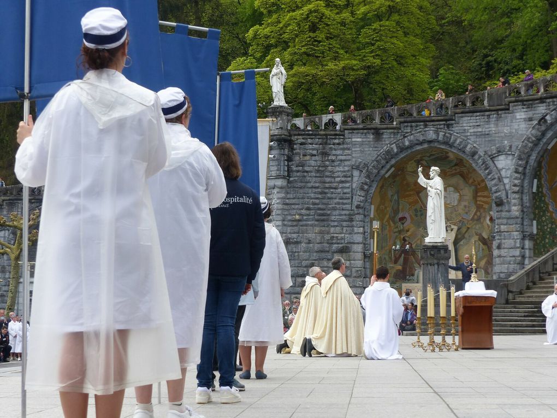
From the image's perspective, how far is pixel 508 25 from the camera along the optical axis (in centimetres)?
3650

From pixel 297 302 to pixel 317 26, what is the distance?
15.8 m

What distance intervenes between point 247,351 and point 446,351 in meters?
6.62

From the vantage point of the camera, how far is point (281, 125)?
29.4 m

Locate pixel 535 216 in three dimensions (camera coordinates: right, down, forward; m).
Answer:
(8.75, 0.24, 27.56)

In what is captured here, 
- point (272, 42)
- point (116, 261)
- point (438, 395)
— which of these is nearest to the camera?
point (116, 261)

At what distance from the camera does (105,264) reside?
375 cm

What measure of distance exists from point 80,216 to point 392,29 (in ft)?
108

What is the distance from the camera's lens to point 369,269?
2909 cm

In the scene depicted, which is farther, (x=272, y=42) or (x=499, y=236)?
(x=272, y=42)

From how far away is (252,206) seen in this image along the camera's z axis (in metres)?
6.81

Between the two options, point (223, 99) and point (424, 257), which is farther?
point (424, 257)

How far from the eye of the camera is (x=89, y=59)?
407cm

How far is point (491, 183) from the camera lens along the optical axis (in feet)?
90.3

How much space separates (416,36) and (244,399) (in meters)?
32.4

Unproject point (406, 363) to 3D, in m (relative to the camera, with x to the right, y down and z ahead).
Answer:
(1.80, 2.19, 11.48)

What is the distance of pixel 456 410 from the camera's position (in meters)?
5.68

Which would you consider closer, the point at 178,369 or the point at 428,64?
the point at 178,369

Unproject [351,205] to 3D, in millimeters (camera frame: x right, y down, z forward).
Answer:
(2639, -118, 29141)

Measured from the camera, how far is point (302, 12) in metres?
35.2

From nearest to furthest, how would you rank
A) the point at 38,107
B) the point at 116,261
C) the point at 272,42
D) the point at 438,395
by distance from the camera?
the point at 116,261, the point at 38,107, the point at 438,395, the point at 272,42

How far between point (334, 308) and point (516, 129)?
51.2 ft

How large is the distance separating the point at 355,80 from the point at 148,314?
32917mm
